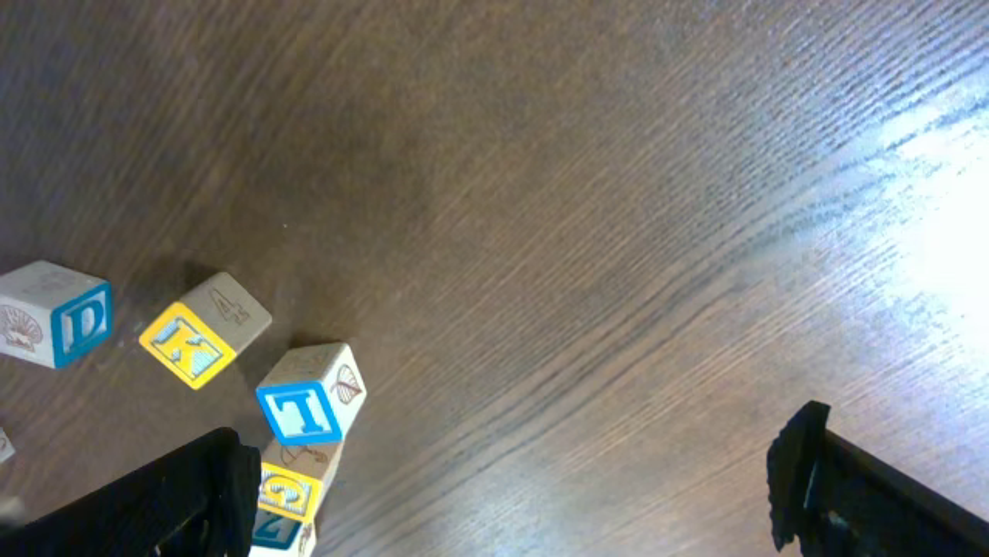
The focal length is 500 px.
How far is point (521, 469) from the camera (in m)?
0.246
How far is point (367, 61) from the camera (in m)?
0.179
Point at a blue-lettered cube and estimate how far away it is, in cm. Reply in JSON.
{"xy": [311, 392], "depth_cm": 20.0}
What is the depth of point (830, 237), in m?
0.187
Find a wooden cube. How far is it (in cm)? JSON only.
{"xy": [214, 322], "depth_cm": 19.6}
